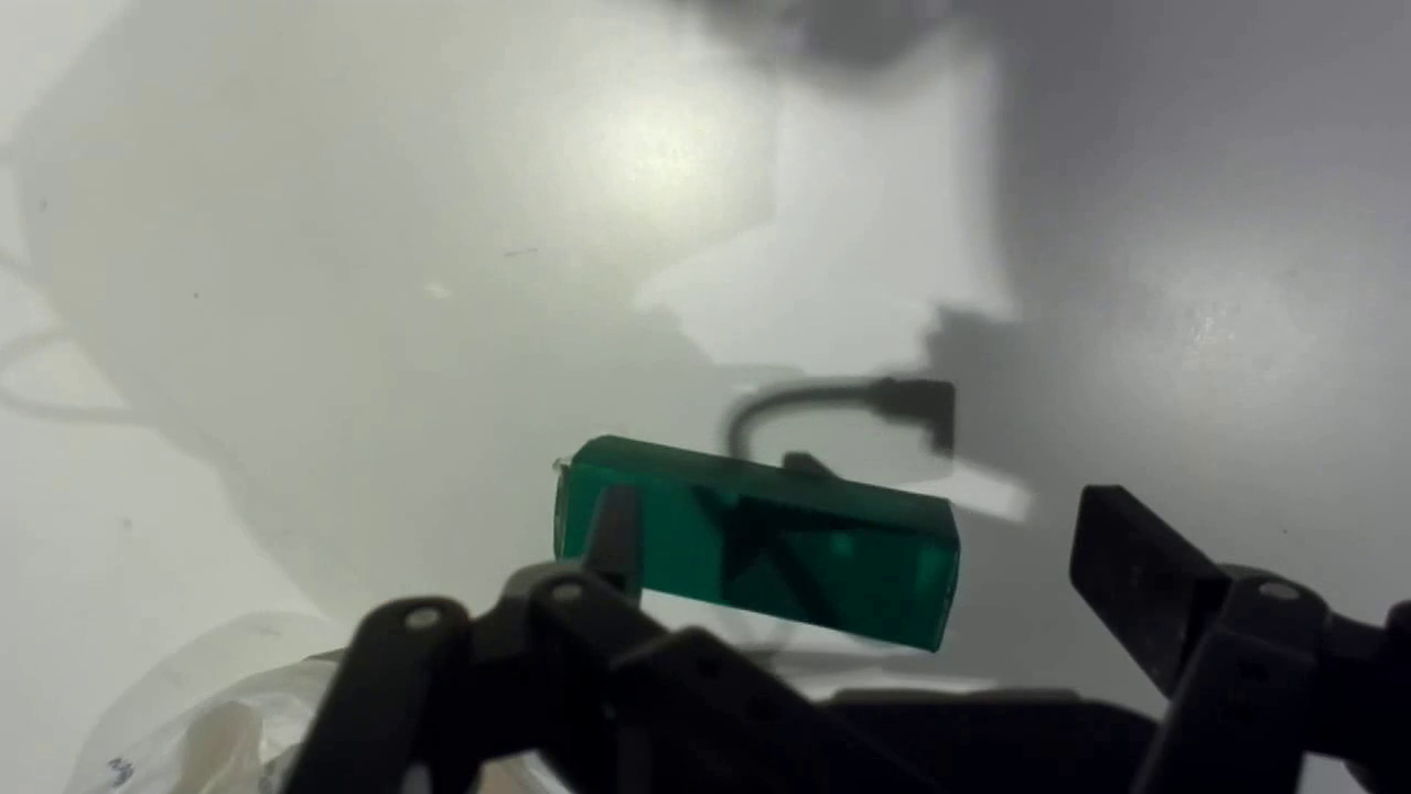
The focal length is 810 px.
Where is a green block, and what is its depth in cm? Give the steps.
Position in the image: (820, 549)
Opposite edges: (557, 494), (955, 578)
Apparent span = √((955 − 557)² + (578 − 494)²) = 407 px
Physical span ≈ 11.4 cm
Distance from the camera = focal length × physical span / apparent span = 810 × 11.4 / 407 = 22.7 cm
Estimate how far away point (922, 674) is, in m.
0.265
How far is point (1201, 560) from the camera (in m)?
0.127
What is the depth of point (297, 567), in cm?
29.8
